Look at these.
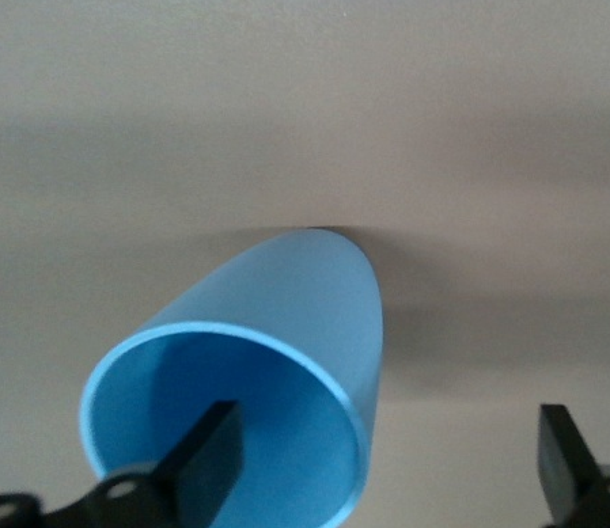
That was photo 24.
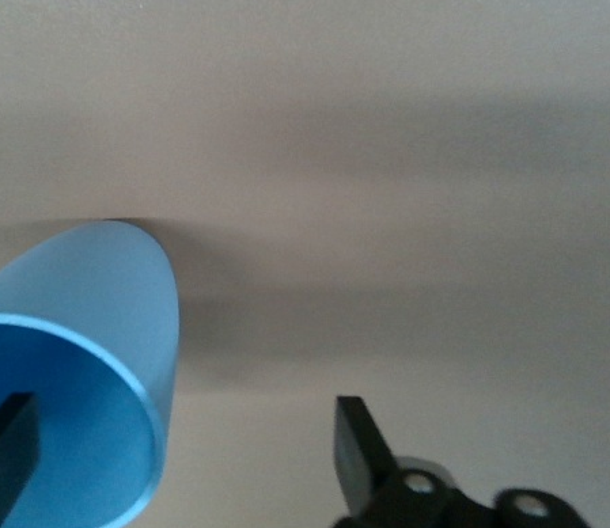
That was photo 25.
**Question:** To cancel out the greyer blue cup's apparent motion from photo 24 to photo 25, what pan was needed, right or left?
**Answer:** left

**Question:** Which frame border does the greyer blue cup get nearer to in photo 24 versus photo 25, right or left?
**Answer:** right

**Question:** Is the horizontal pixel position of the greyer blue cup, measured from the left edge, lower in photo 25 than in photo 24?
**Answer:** yes

